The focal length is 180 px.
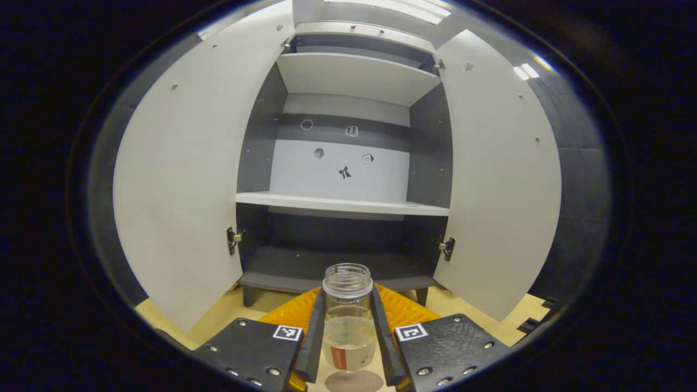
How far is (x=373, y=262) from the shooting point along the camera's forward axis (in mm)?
493

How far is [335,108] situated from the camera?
1.883ft

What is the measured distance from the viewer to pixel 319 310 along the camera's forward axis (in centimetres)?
9.9

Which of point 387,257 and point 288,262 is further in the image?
point 387,257

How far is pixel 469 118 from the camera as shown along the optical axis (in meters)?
0.30

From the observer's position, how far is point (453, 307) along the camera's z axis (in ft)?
1.25

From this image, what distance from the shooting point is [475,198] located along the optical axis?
0.969 feet

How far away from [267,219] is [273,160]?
234mm

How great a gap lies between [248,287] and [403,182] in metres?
0.66

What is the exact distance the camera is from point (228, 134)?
0.786 ft

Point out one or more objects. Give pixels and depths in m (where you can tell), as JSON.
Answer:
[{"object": "cabinet", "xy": [348, 163], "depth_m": 0.601}, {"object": "bottle", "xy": [348, 318], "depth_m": 0.105}, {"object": "coaster", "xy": [354, 381]}]

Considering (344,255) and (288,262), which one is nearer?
(288,262)

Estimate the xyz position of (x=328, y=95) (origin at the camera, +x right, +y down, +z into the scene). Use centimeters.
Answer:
(-7.8, -45.1, 56.6)

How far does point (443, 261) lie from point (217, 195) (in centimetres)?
51.4

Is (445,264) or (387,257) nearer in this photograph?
(445,264)

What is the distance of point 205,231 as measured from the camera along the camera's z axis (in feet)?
0.66

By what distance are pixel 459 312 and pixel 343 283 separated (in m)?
0.53

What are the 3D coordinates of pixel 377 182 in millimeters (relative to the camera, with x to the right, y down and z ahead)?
(104, -63, 625)
